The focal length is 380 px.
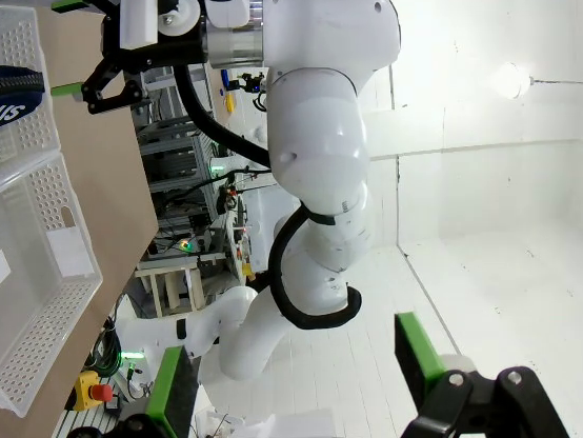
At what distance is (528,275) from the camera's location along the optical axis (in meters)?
3.656

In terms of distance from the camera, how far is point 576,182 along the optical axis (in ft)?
13.423

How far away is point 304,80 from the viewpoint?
339 mm

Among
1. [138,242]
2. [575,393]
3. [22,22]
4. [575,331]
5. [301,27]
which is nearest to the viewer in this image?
[301,27]

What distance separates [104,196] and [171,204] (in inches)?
79.77

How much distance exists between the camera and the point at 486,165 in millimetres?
4227

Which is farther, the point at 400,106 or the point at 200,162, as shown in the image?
the point at 400,106

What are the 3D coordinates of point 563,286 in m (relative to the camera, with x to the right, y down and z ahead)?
(2.925, 0.707, 3.327)

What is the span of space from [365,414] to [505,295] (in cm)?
197.1

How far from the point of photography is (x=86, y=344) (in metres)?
0.568

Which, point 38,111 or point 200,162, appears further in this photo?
point 200,162

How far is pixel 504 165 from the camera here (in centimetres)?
420.6

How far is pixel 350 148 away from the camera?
33.6cm

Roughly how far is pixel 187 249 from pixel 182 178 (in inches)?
23.03

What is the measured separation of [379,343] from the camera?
339.1 cm

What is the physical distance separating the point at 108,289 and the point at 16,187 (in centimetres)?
31.1

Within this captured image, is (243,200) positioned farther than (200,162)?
Yes

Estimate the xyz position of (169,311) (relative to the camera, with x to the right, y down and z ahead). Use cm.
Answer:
(-98.7, 74.8, 294.3)

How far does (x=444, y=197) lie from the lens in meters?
4.446

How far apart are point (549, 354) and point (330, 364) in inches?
79.71

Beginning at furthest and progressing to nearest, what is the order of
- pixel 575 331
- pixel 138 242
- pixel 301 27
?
pixel 575 331, pixel 138 242, pixel 301 27

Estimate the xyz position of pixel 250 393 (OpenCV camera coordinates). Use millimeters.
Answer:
(-355, 1552, 3157)

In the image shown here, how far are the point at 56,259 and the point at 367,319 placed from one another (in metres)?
3.535
